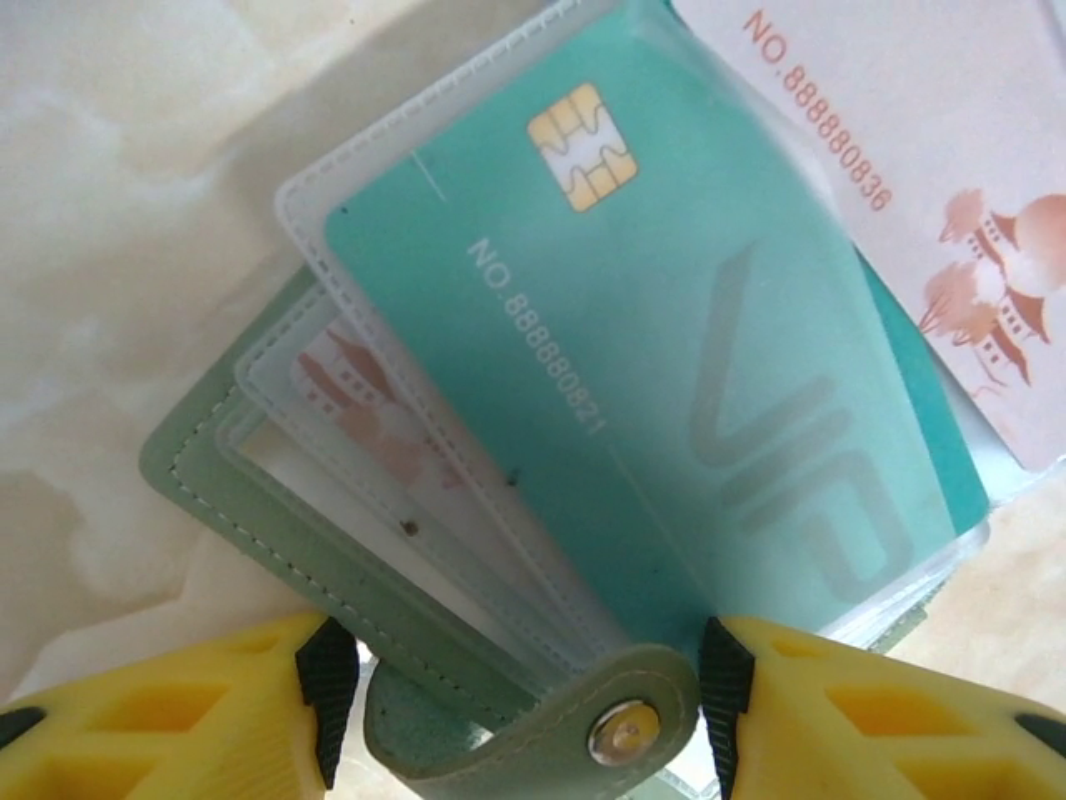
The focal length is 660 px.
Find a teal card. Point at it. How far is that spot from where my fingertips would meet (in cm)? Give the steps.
Where the fingertips would meet: pixel (527, 644), depth ≈ 9.4 cm
Teal card: pixel (638, 309), depth ≈ 7.6 cm
Forward = object depth - fingertip depth = 7.6 - 9.4 = -1.8 cm
Right of the fingertips ≈ 1.3 cm
Down from the fingertips ≈ -4.5 cm
Distance = √(forward² + right² + down²) = √((-1.8)² + 1.3² + (-4.5)²) = 5.0 cm
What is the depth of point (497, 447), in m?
0.080
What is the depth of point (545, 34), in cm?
7.3
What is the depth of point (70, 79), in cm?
7.1
